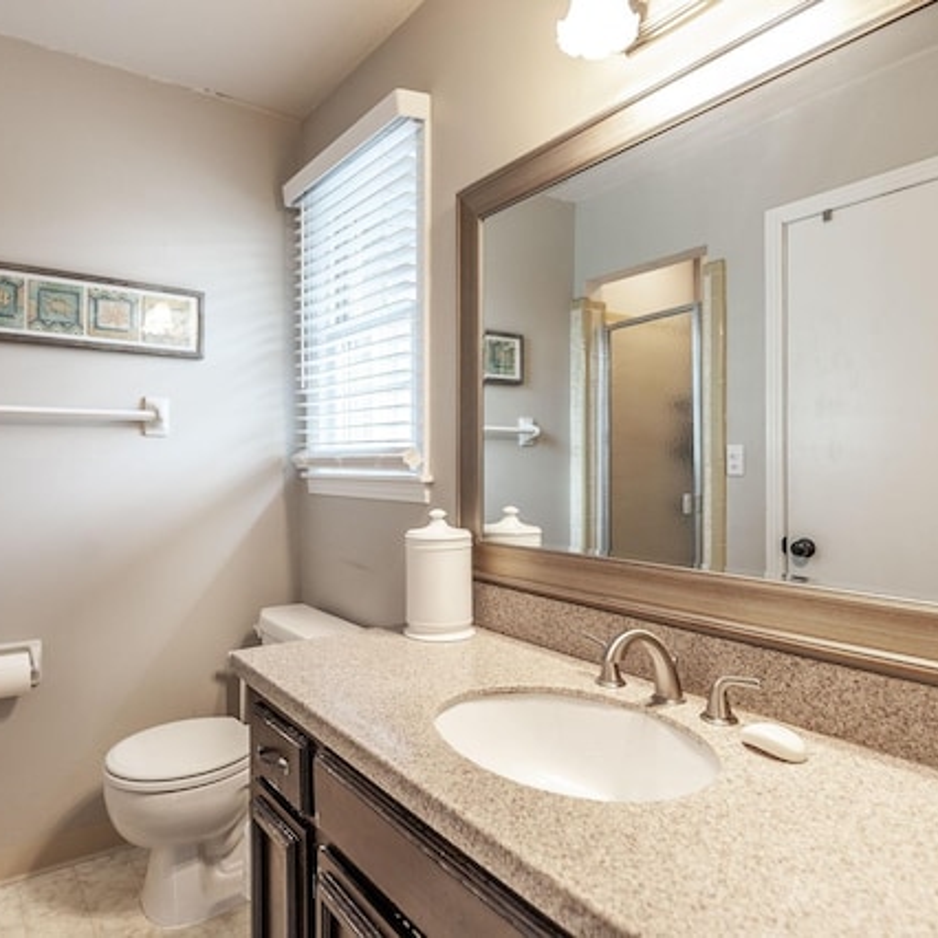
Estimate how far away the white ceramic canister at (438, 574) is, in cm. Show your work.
Opposite edges: (439, 508), (438, 642)
Real span ≈ 30.6 cm
Apparent span = √((439 - 438)² + (642 - 508)²) = 134 px
Focal length ≈ 660 px
Distance from the camera = focal length · real span / apparent span = 660 · 30.6 / 134 = 150.7 cm
